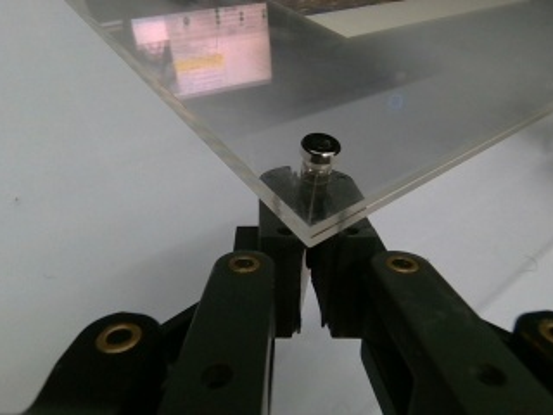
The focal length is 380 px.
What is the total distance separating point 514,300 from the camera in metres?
0.16

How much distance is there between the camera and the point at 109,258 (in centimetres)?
12.9

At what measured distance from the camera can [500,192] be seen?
0.20 metres

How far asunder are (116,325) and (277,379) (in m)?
0.07

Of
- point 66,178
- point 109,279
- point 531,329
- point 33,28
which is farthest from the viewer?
point 33,28

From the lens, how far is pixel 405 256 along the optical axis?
77 millimetres

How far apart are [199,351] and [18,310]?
91 millimetres

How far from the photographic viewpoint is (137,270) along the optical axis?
0.422 ft

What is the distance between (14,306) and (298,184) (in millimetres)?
95

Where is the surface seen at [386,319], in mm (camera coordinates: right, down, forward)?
(20, 20, 68)

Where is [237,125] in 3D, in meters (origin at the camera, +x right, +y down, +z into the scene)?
(-0.015, -0.033, 0.148)

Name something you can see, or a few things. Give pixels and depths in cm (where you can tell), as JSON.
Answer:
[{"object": "metal standoff pin", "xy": [320, 156], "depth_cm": 9.0}, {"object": "clear acrylic panel", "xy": [394, 95]}]

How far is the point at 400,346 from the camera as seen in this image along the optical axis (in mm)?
62

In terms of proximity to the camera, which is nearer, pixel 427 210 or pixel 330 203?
pixel 330 203

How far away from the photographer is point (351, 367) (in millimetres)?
124

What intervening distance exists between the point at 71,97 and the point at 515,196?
0.752 feet

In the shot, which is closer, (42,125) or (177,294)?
(177,294)

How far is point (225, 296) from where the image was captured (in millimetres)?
65
